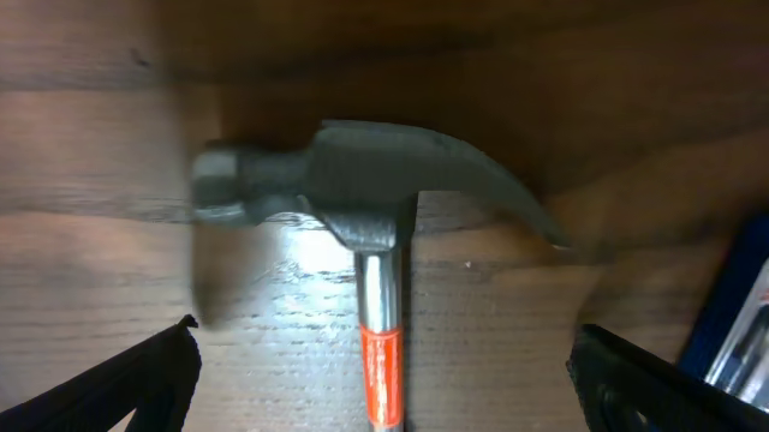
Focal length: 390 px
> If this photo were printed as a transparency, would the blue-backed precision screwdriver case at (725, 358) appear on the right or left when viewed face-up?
right
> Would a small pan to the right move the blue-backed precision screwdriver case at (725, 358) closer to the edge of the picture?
no
